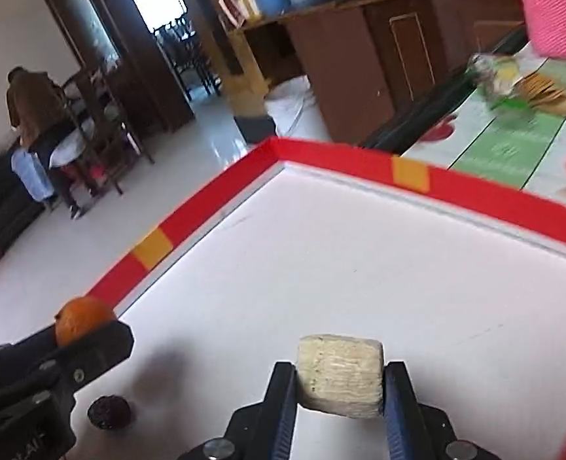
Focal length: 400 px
### Does the pale beige chunk at x=339, y=385 appear deeper in the image than point x=176, y=170? (yes/no)
no

### Does point x=84, y=111 appear deeper in the image than point x=490, y=310? (yes/no)
yes

### Does point x=500, y=112 appear deeper in the image than point x=467, y=344? (yes/no)
yes

### Does point x=481, y=366 appear deeper in the image than point x=565, y=103? (yes/no)
no

